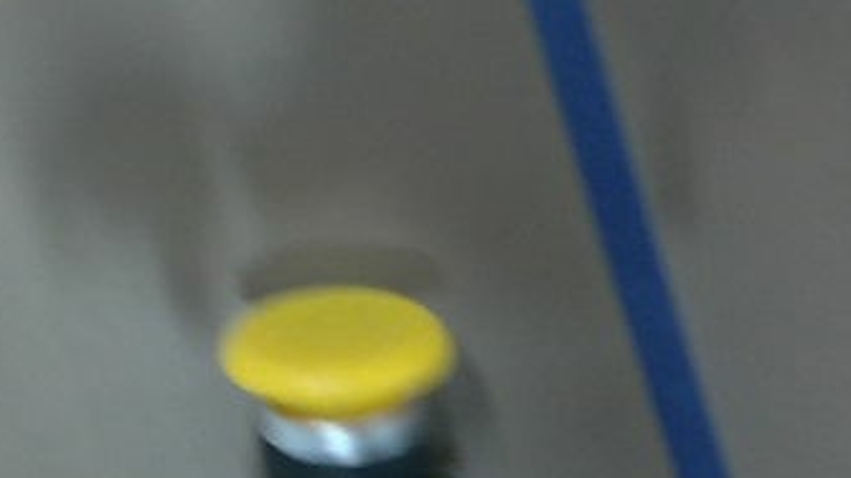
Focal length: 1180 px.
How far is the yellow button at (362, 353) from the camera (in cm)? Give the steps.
Physical size ~ 4.0 cm
Endpoints: (222, 353), (455, 353)
Size in pixels = 455 - 222 = 233 px
Distance = focal length * physical size / size in pixels = 1180 * 4.0 / 233 = 20.3 cm
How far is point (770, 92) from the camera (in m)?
0.214
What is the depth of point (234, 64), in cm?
21.3
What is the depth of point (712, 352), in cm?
22.3
